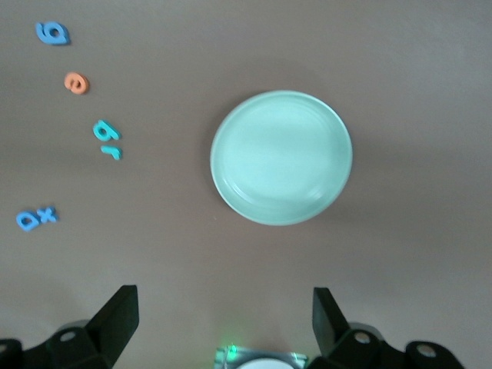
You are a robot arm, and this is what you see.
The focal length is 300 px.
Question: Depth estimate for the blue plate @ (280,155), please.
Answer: 43.7 centimetres

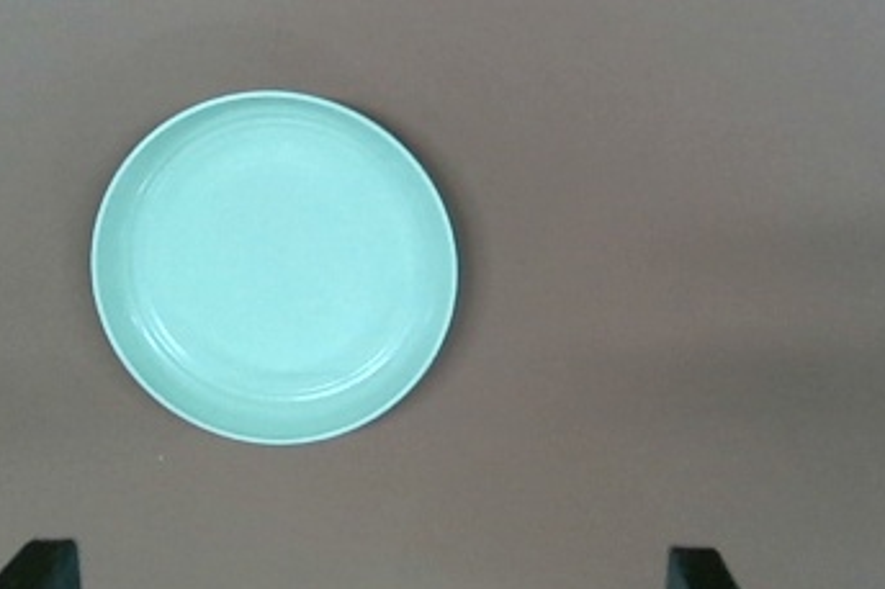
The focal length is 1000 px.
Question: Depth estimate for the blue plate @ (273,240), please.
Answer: 55.9 centimetres

